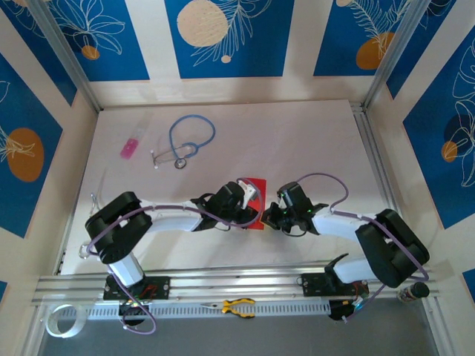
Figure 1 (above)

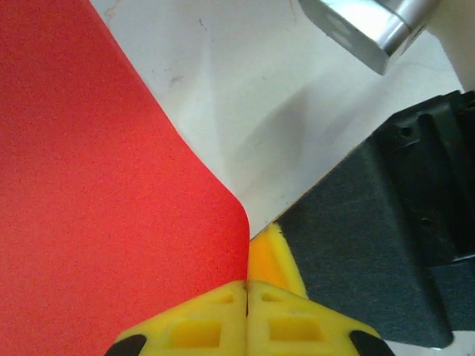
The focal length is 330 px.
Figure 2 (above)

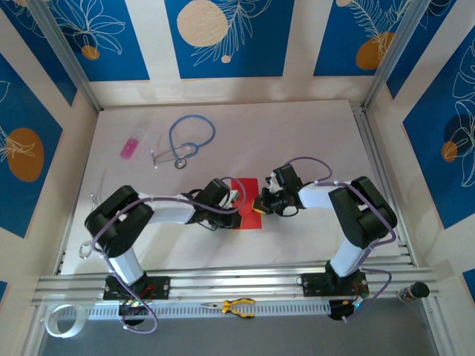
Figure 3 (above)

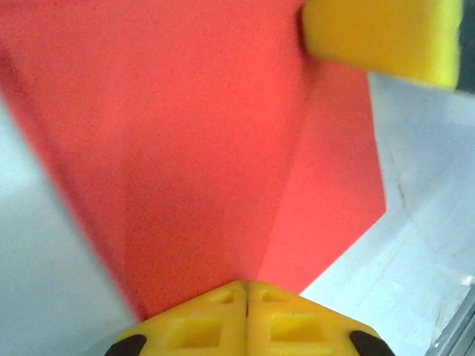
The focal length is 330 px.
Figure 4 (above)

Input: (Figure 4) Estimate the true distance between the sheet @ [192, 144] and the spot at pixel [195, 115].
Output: Looks like 0.007 meters.
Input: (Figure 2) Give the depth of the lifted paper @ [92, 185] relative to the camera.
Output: Its depth is about 0.125 meters.
